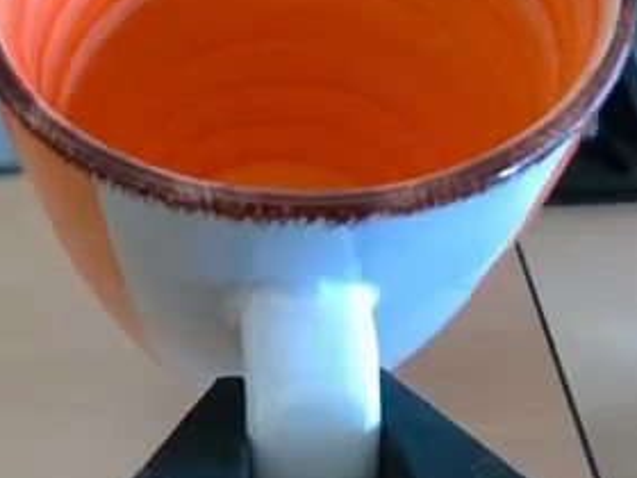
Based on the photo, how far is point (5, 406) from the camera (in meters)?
0.20

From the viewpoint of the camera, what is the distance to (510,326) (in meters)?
0.22

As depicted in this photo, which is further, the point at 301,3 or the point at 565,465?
the point at 565,465

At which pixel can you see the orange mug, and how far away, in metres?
(301, 103), 0.162 metres

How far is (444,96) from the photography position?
152 millimetres

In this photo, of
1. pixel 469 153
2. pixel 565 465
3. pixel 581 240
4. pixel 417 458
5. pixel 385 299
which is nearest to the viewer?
pixel 417 458

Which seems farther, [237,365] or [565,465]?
[565,465]

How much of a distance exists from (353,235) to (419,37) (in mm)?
75

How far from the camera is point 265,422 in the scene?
84 mm

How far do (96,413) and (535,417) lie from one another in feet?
0.39

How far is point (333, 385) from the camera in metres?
0.09

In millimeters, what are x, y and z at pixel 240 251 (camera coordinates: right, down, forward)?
(-9, 2, 88)

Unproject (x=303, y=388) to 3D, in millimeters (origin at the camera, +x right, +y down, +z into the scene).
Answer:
(-2, 17, 85)

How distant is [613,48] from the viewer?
0.10 m

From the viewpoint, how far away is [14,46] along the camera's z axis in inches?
4.09

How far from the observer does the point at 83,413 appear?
19.7 cm

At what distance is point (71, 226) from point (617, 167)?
0.792 feet
